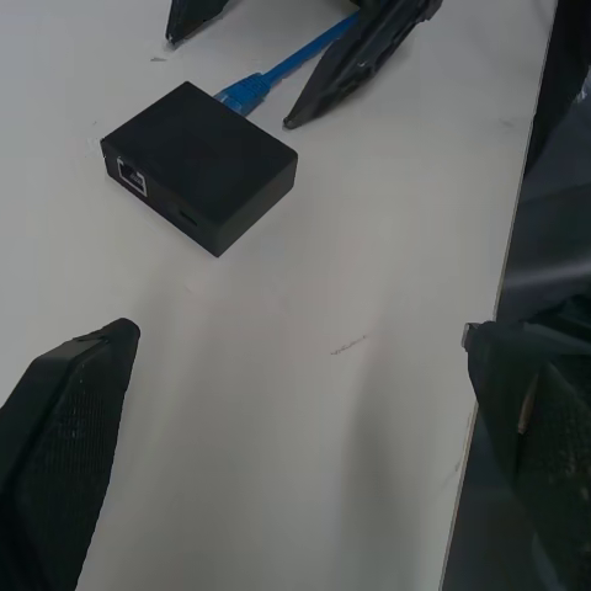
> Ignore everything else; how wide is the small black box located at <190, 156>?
6 centimeters
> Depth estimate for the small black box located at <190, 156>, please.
17 centimeters
